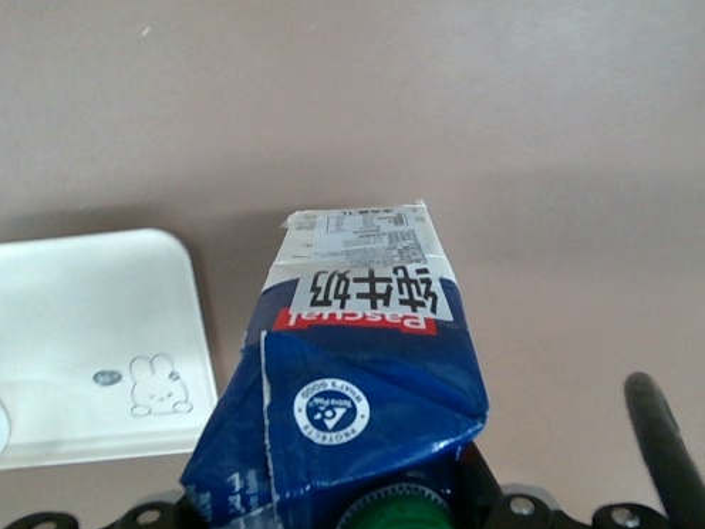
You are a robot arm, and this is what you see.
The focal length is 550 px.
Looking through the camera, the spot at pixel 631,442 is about 52.8 cm away.
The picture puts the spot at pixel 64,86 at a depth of 46.1 cm.
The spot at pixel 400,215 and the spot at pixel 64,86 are 33.2 cm apart.
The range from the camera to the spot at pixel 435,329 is 15.9 cm.
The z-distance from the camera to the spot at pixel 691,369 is 49.9 cm.
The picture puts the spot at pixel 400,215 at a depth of 29.6 cm.
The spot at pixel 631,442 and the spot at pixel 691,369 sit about 9.4 cm from each other.
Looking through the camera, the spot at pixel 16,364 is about 53.8 cm away.
